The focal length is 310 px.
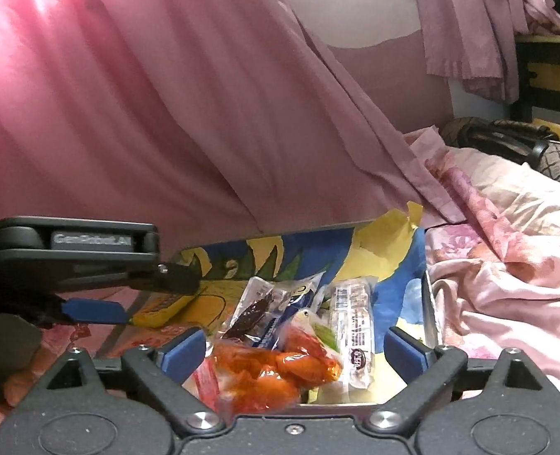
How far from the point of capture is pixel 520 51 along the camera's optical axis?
1.584 feet

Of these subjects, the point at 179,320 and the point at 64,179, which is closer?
the point at 179,320

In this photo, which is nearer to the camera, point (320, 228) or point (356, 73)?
point (320, 228)

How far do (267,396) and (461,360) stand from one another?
0.147 meters

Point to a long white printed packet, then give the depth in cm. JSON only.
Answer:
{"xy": [354, 327], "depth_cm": 23.2}

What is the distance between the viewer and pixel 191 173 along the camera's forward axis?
21.13 inches

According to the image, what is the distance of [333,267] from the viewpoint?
14.55 inches

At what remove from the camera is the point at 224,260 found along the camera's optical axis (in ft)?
1.483

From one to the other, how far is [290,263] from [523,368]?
1.133 ft

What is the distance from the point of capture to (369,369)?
195 millimetres

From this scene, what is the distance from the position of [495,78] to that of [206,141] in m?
0.632

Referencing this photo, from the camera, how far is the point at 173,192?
20.87 inches

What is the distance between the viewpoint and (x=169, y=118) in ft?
1.654

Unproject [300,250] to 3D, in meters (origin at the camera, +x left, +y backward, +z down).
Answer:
(-0.027, -0.411, 0.030)

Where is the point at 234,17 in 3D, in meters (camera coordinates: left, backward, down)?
(0.083, -0.452, -0.372)

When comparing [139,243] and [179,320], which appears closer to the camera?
[139,243]

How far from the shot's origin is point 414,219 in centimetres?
34.1

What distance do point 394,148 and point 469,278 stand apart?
0.276 metres
